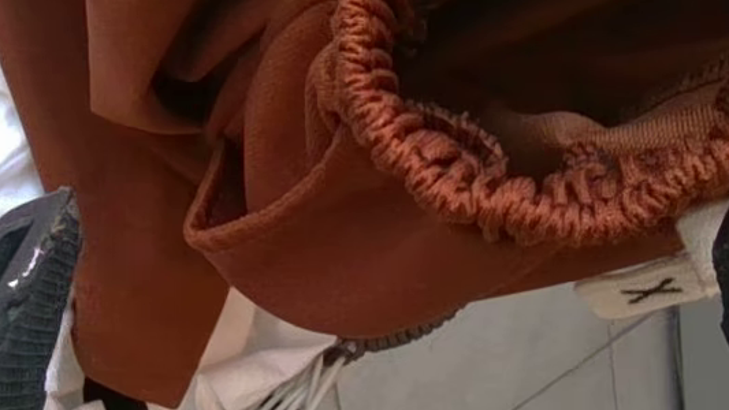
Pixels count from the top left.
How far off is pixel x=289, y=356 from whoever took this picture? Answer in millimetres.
That's 459 mm.
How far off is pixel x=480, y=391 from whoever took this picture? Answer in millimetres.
1186 mm from the camera.
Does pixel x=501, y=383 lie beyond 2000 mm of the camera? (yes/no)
No
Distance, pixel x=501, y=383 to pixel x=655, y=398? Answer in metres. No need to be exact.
Roughly 0.48 m in a straight line.
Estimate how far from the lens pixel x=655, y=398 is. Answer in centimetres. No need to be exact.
157 cm or so.
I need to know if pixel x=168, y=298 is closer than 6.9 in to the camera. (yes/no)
No
